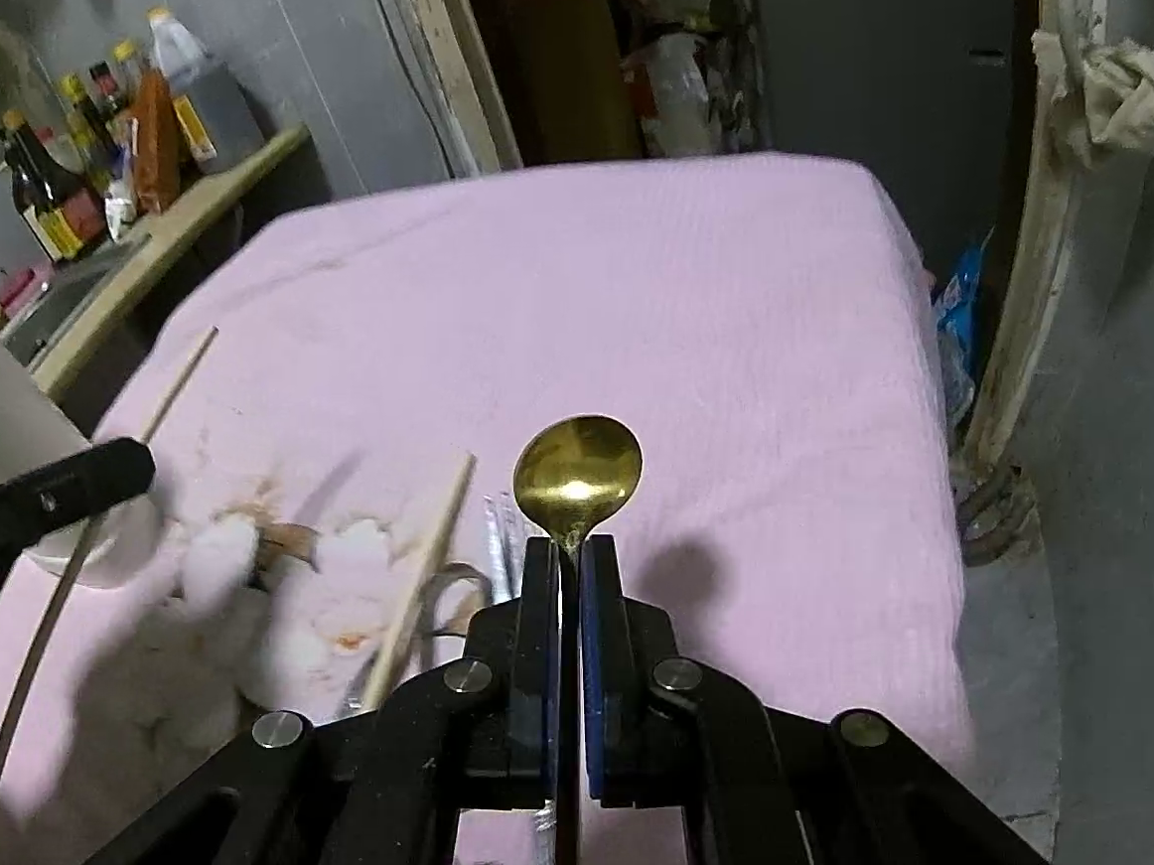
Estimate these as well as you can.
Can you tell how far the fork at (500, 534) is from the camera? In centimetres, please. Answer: around 20.3 centimetres
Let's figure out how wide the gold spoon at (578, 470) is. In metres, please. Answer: around 0.026 metres
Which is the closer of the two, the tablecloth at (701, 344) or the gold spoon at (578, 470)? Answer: the gold spoon
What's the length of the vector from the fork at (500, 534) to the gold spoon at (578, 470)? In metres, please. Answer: around 0.083 metres
